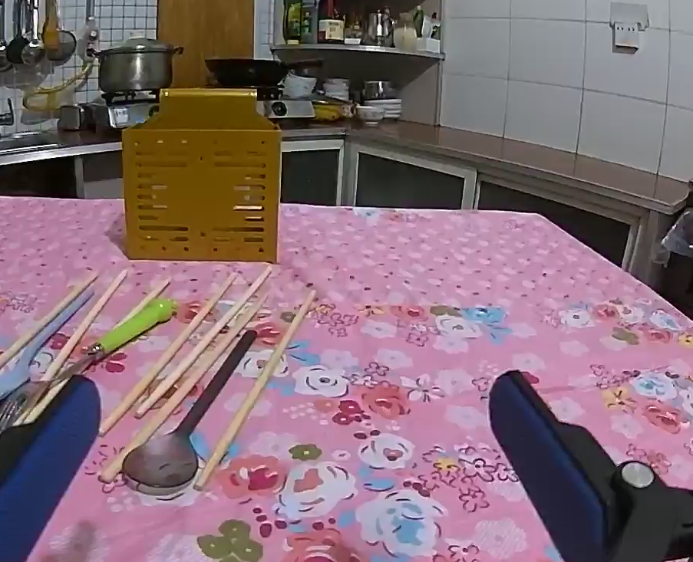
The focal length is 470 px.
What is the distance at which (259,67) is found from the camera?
4.834 feet

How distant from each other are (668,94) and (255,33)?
165.4cm

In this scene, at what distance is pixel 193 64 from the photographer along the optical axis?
1659mm

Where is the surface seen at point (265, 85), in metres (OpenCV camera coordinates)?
(-0.275, -0.681, 1.531)

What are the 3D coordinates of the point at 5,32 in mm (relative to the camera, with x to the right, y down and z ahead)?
(-1148, -833, 1132)

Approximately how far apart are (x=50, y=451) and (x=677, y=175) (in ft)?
5.58

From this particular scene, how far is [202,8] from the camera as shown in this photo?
1.59 m

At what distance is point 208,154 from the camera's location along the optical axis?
1.352ft

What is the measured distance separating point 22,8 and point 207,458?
1680 mm

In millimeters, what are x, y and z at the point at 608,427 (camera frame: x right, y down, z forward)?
(169, 96, 259)

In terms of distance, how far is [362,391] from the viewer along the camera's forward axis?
0.945 ft

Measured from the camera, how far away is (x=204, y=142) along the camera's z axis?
0.41m

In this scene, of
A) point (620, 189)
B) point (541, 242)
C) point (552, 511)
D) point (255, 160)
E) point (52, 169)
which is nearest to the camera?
point (552, 511)

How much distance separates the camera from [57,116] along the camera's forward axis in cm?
139.7

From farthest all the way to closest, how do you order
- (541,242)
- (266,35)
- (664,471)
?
(266,35) → (541,242) → (664,471)

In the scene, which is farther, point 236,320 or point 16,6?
point 16,6

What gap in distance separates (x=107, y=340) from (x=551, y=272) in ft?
1.46

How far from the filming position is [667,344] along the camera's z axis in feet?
1.14

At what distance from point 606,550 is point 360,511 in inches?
6.33

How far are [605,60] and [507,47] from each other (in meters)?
0.42

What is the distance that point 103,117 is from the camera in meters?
1.17

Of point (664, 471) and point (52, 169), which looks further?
point (52, 169)

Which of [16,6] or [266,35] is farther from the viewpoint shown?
[266,35]
